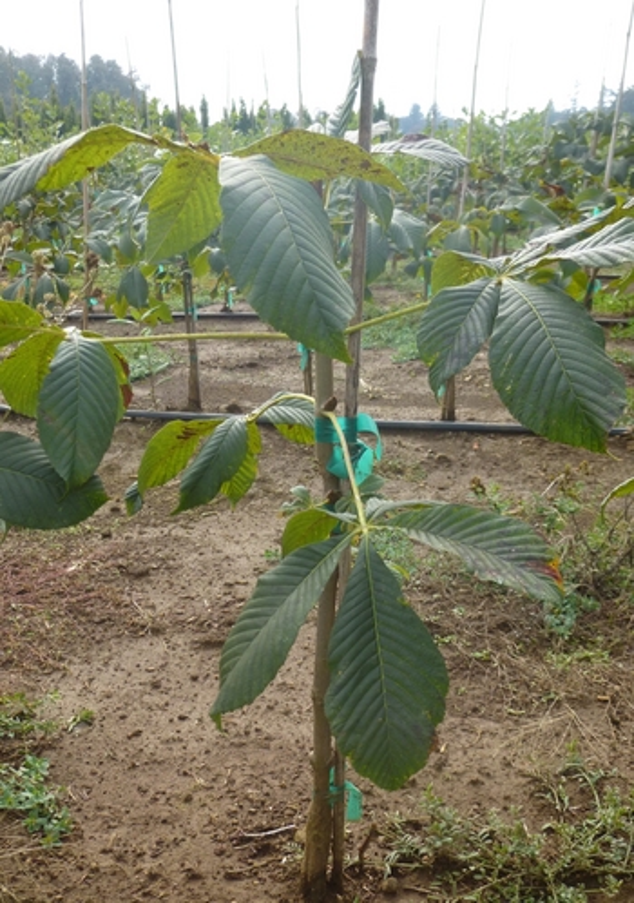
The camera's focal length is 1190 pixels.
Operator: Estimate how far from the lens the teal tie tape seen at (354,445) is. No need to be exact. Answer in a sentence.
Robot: Along the camera's viewing axis, the teal tie tape seen at (354,445) is 114 cm out.
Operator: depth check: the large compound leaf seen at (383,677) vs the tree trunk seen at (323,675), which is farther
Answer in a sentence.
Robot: For the large compound leaf seen at (383,677) versus the tree trunk seen at (323,675), the deeper object is the tree trunk.
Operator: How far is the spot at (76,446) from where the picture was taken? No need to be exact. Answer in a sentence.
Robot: The distance from the camera to the spot at (76,446) is 98 cm.
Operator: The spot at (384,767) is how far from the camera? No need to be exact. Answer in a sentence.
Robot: Looking through the camera, the spot at (384,767) is about 93 cm away.
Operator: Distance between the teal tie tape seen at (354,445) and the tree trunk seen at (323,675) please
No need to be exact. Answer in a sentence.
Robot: The distance of the teal tie tape seen at (354,445) from the tree trunk seen at (323,675) is about 23 cm.
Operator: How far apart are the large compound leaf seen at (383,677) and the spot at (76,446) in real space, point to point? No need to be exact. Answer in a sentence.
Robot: Between the large compound leaf seen at (383,677) and the spot at (76,446), the distance is 31 cm.
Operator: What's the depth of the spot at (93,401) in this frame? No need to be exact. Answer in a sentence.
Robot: The spot at (93,401) lies at roughly 99 cm from the camera.
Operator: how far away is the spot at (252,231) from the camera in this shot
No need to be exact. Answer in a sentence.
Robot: The spot at (252,231) is at a depth of 86 cm.
